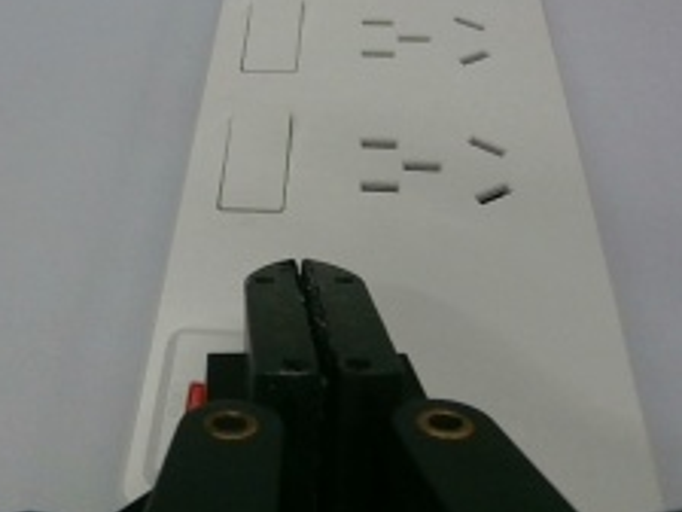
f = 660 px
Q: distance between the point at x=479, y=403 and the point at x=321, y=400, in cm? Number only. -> 4.6
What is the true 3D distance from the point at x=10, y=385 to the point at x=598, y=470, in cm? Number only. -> 11.4
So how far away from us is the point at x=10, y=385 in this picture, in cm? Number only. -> 13.4
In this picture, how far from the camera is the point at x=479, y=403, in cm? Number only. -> 11.4
